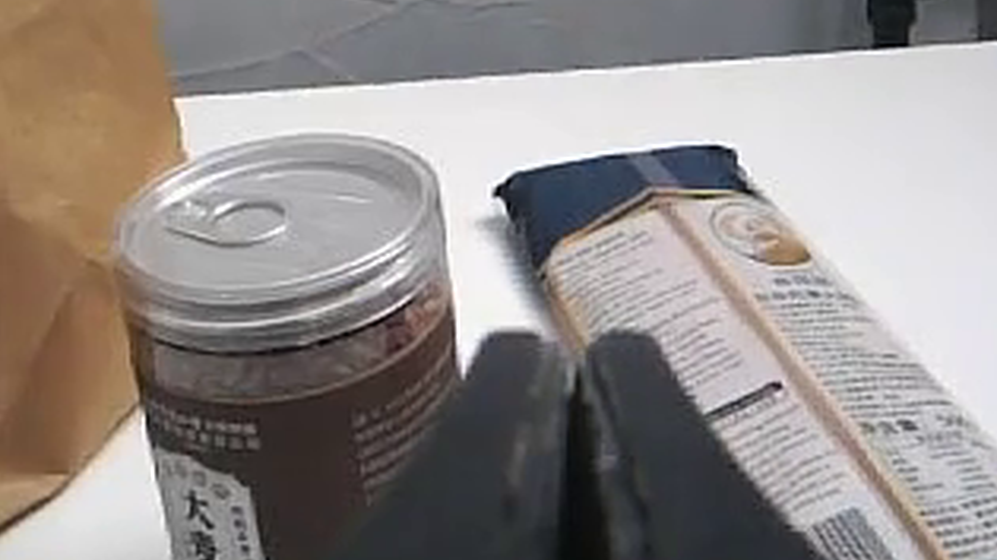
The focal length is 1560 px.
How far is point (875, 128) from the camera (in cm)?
65.8
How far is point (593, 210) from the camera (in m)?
0.573
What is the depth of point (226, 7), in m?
0.999
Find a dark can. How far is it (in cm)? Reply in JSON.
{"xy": [289, 368], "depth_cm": 34.2}
